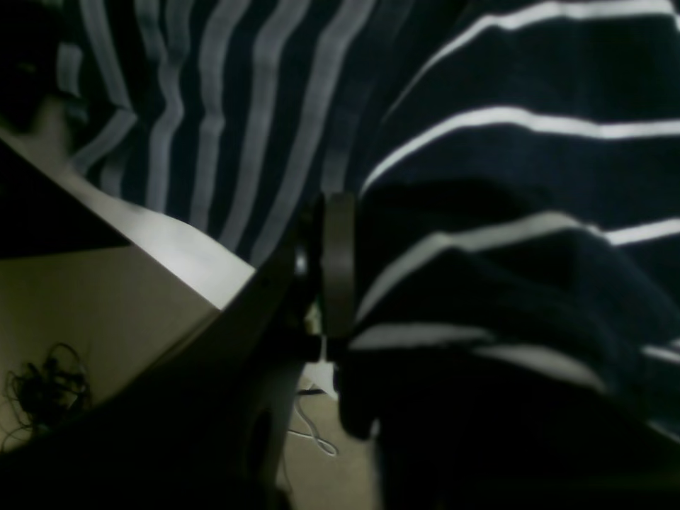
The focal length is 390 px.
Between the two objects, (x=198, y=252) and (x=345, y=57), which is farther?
(x=198, y=252)

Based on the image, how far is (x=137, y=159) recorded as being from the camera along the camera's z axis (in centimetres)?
27.7

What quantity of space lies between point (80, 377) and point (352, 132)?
2.031 m

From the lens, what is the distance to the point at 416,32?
18.1cm

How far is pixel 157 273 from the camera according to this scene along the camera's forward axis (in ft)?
4.710

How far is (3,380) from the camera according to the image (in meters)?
2.042

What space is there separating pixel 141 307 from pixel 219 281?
55.32 inches

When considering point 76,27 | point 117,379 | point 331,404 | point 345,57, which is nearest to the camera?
point 345,57

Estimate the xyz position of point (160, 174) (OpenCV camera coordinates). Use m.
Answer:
(-0.121, -0.055, 0.271)

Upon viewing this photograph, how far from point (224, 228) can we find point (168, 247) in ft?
0.211

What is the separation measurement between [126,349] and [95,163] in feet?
5.000

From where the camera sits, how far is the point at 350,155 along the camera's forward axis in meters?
0.197

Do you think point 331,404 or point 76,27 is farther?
point 331,404

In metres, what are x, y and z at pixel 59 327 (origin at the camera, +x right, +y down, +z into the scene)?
(-1.219, 0.317, 1.758)

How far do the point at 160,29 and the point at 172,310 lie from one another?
132.7cm

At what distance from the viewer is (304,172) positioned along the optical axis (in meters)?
0.210

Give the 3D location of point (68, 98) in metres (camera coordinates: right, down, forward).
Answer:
(-0.206, -0.119, 0.306)

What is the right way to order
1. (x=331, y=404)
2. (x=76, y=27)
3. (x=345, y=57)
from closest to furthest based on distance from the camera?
(x=345, y=57) → (x=76, y=27) → (x=331, y=404)

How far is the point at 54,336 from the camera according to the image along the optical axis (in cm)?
178.7

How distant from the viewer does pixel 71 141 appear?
0.314m

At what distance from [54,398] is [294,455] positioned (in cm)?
131.2

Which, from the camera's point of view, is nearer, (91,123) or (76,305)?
(91,123)

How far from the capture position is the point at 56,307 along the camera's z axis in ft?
5.711
